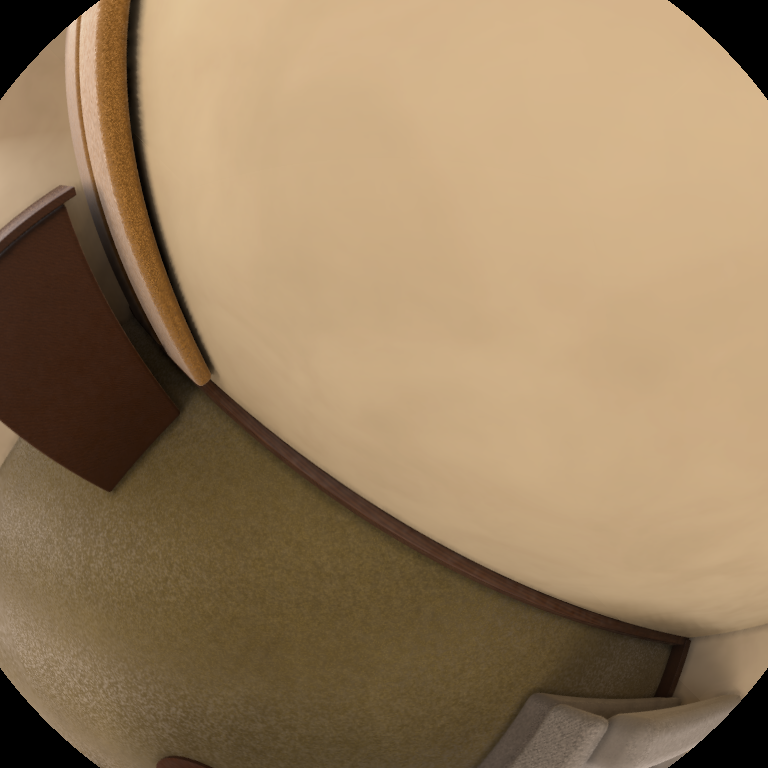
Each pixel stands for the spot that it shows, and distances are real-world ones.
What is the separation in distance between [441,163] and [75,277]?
101.7 centimetres

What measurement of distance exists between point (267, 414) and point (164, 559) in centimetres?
82.5

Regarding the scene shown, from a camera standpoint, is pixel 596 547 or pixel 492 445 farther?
pixel 596 547

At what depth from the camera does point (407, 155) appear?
0.201 meters

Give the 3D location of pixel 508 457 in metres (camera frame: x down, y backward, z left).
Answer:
(0.115, -0.412, -0.195)

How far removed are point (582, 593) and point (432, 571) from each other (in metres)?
0.614

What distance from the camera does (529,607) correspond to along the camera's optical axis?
894mm

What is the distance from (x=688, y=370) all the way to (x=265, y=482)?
1306 millimetres

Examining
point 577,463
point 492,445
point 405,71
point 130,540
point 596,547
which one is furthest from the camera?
point 130,540

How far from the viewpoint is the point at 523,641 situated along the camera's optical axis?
79.4cm

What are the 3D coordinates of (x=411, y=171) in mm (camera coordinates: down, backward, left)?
(-193, -211, -25)

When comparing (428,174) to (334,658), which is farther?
(334,658)

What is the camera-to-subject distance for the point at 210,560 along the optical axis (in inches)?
33.93

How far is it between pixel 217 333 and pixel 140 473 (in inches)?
35.88

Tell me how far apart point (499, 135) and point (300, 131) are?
213 mm

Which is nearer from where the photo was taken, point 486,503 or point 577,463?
point 577,463

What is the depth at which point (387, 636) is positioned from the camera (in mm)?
805

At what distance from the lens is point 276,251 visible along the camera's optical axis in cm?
38.0

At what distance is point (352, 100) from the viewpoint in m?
0.176

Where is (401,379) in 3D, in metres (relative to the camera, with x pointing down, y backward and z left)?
(-0.007, -0.428, -0.026)

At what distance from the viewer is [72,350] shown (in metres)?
0.541

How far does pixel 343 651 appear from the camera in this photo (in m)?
0.746

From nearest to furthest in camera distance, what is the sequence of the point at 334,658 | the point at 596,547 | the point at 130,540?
1. the point at 596,547
2. the point at 334,658
3. the point at 130,540
